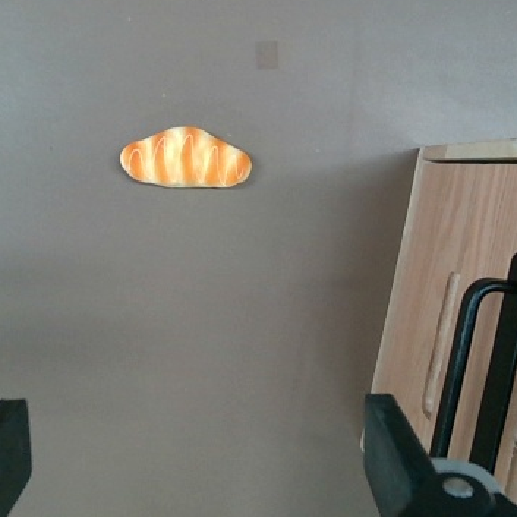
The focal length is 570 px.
the handle seen at (516, 287) forward distance from tips along the approach axis = 0.18 m
lateral move to align with the handle seen at (516, 287) = right 0.19 m
